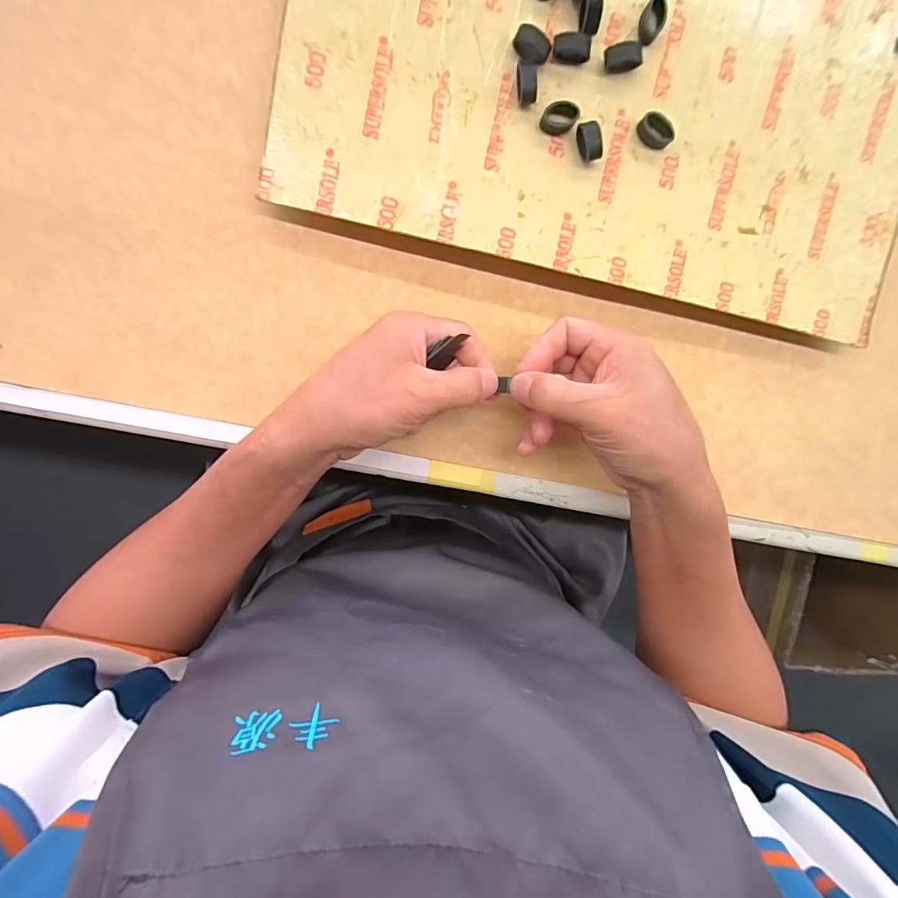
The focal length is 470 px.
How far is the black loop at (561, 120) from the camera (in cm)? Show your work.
Edges: (540, 118), (578, 118)
Physical size ≈ 2.3 cm
Apparent size = 578 - 540 = 38 px
Depth = focal length · physical size / apparent size = 470 · 2.3 / 38 = 28.4 cm
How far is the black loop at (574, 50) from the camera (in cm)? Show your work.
Edges: (552, 48), (591, 48)
Physical size ≈ 2.2 cm
Apparent size = 591 - 552 = 39 px
Depth = focal length · physical size / apparent size = 470 · 2.2 / 39 = 26.5 cm
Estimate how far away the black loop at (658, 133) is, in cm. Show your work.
Edges: (642, 117), (669, 144)
Physical size ≈ 2.3 cm
Apparent size = √((669 - 642)² + (144 - 117)²) = 38 px
Depth = focal length · physical size / apparent size = 470 · 2.3 / 38 = 28.4 cm
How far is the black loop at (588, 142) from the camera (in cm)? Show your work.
Edges: (586, 121), (592, 162)
Physical size ≈ 2.4 cm
Apparent size = √((592 - 586)² + (162 - 121)²) = 41 px
Depth = focal length · physical size / apparent size = 470 · 2.4 / 41 = 27.5 cm
